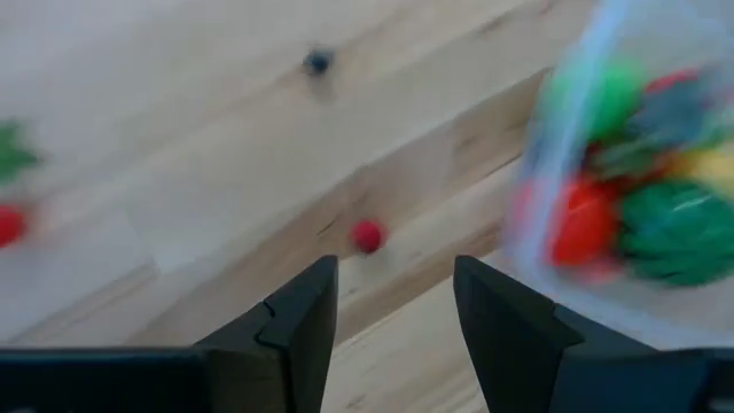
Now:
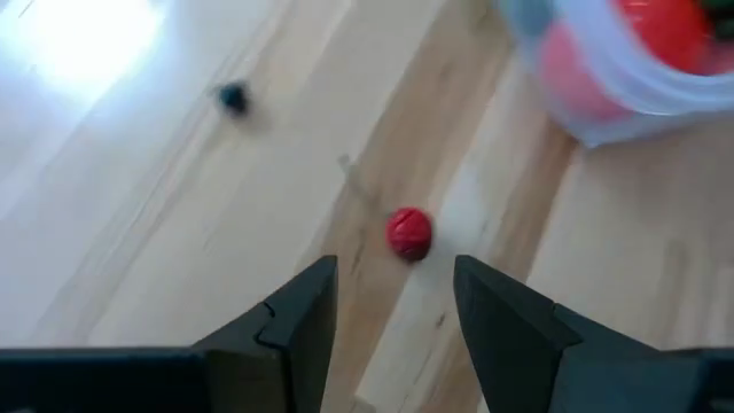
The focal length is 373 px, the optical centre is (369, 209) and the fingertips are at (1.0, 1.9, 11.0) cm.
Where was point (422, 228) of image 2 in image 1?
[376, 238]
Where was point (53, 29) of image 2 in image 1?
out of view
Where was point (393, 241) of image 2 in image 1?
[354, 235]
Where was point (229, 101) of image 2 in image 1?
[317, 65]
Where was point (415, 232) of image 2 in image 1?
[370, 238]
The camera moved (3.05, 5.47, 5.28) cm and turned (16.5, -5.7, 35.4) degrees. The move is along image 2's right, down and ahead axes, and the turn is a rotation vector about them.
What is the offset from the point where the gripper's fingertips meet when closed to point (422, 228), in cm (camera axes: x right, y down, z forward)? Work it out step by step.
Match in image 1: (376, 238)
Lens distortion: small
With the camera's turn undone = (376, 238) rotated by (-16.5, 5.7, -35.4) degrees = (463, 323)
Shift in y = 323 - 228 = 95 px
Pixels from centre = 323 - 209 = 114 px
Depth = (focal length * move down - pixels from centre * move ahead) / shift = (373 * 5.47 - 114 * 5.28) / 95 = (2040.31 - 601.92) / 95 = 1438.39 / 95 = 15.1 cm
Right of the camera = (x - centre x) * depth / focal length = (422 - 369) * 15.1 / 373 = 2.1 cm
Down from the camera = (y - centre y) * depth / focal length = (228 - 209) * 15.1 / 373 = 0.8 cm
From the fingertips = (right, down, depth) - fingertips = (2.1, 0.8, 15.1) - (1.0, 1.9, 11.0) = (1.1, -1.1, 4.1) cm
Between the fingers? no
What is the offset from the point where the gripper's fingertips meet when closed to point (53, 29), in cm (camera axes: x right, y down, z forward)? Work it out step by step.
Match in image 1: out of view, so can't triangulate
Depth by eye ~ 20.3 cm
Right of the camera ~ -17.5 cm
Down from the camera ~ -10.0 cm
From the fingertips = (right, down, depth) - fingertips = (-17.5, -10.0, 20.3) - (1.0, 1.9, 11.0) = (-18.5, -11.9, 9.3) cm
Between the fingers? no
